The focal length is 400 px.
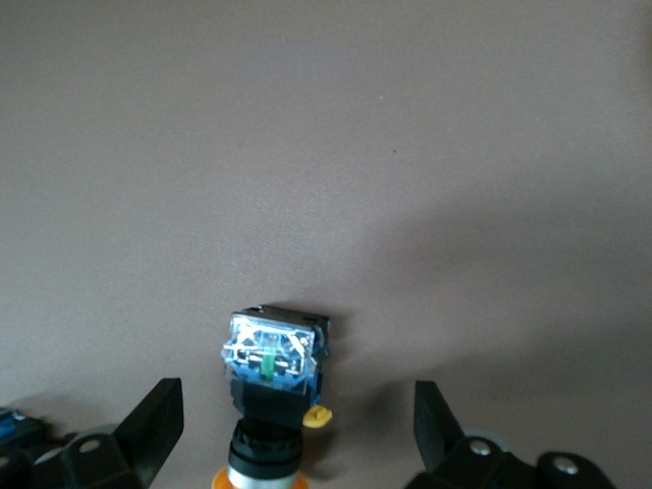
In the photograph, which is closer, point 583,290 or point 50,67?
point 583,290

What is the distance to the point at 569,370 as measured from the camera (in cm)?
15.1

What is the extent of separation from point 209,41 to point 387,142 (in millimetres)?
98

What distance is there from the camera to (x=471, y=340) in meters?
0.159

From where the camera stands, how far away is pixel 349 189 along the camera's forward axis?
17.0 centimetres

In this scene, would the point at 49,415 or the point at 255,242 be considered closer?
the point at 255,242

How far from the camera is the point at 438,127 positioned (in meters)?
0.161

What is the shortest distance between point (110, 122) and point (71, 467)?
0.159 meters

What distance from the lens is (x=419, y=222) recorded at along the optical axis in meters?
0.164

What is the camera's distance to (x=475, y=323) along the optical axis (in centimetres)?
15.9

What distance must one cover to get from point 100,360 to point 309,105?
164 millimetres

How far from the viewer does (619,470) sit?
14.8cm

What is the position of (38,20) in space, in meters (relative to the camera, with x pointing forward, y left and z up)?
(0.204, 0.151, 0.117)

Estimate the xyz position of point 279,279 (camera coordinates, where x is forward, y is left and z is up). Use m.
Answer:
(0.177, 0.022, -0.015)

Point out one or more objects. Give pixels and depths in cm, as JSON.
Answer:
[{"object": "loose yellow button", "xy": [317, 417], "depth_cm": 14.4}]

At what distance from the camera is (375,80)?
6.57 inches

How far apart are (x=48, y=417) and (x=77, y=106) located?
0.538 feet
